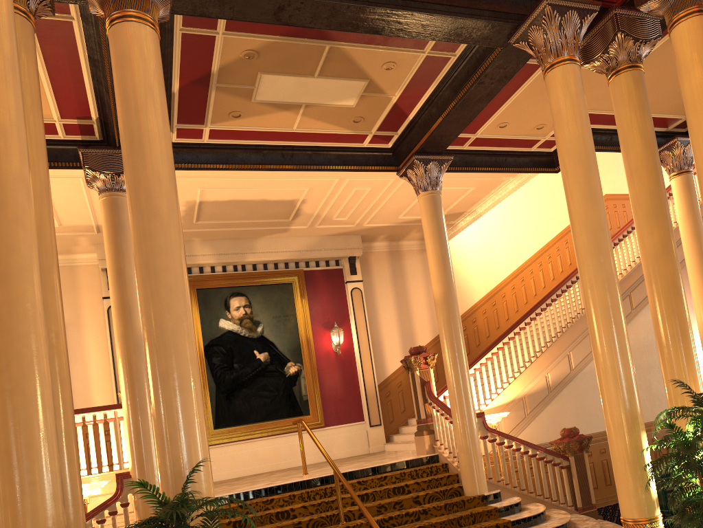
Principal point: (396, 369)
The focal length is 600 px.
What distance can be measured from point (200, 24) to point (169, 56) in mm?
538

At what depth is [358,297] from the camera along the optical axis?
43.6 feet

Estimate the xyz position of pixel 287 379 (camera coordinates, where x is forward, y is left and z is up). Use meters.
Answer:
(12.57, 2.34, -0.18)

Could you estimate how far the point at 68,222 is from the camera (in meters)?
10.0

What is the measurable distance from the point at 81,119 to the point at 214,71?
180 centimetres

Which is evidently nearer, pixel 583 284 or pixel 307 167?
pixel 583 284

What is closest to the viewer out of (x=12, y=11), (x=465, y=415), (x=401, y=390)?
(x=12, y=11)

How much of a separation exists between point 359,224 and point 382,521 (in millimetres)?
6936

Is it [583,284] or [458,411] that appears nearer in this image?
[583,284]

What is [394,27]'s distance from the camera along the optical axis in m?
5.74

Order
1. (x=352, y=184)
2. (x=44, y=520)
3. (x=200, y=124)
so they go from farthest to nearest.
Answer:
(x=352, y=184)
(x=200, y=124)
(x=44, y=520)

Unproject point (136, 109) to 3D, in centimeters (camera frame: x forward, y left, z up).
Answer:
(426, 189, 186)

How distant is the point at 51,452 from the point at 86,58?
15.3ft

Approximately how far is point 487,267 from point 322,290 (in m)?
4.44

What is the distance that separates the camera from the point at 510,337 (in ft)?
34.5

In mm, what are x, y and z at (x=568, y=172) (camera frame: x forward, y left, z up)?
(5820, -1627, 1931)

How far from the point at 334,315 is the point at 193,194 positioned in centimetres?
426

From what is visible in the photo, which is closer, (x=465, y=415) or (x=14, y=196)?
(x=14, y=196)

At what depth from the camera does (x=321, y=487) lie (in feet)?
28.2

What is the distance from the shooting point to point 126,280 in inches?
278

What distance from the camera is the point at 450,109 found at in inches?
297

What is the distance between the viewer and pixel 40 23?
537cm

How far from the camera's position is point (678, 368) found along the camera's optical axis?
5.92 meters
